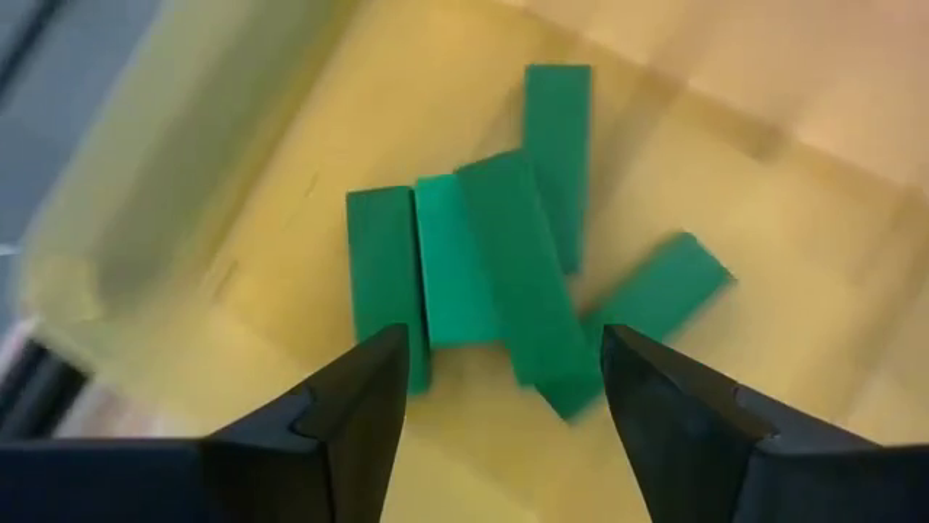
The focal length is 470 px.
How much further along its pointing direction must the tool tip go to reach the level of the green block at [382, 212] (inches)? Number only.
2.6

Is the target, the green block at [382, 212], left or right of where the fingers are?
left

